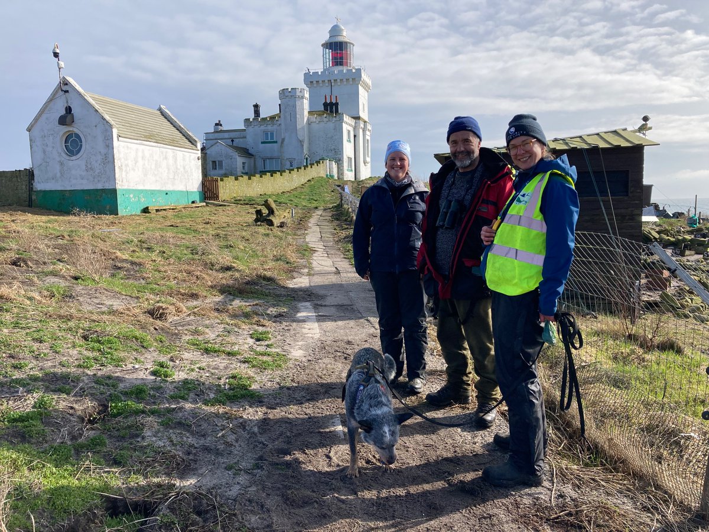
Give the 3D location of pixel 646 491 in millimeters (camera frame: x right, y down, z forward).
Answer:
(1883, 1456, 3020)

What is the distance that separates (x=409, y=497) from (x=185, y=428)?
178 centimetres

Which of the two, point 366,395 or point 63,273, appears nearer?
point 366,395

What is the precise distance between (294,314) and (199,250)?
461 centimetres

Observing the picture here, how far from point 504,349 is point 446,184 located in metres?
1.61

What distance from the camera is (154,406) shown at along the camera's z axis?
3.79m

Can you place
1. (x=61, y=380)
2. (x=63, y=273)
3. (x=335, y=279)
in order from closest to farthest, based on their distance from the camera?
(x=61, y=380) < (x=63, y=273) < (x=335, y=279)

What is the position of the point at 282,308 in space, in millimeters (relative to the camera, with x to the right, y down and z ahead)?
(-1138, 664, 7352)

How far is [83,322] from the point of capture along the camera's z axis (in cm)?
520

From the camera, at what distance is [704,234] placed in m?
22.5

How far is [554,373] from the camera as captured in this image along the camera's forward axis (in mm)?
4676

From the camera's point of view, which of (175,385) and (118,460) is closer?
(118,460)

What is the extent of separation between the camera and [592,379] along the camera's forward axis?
445cm

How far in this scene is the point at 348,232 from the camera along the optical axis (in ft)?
57.6

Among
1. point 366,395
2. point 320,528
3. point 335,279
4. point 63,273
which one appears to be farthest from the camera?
point 335,279

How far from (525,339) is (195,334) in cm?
401

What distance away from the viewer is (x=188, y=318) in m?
6.19

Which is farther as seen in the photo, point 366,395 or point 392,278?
point 392,278

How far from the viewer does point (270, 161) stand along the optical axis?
154ft

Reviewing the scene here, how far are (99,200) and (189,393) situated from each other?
19.7 m

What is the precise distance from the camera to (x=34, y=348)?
439 centimetres

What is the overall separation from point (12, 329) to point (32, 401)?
1.57 meters

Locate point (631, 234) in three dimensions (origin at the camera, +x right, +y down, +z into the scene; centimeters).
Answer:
(683, -78, 1152)
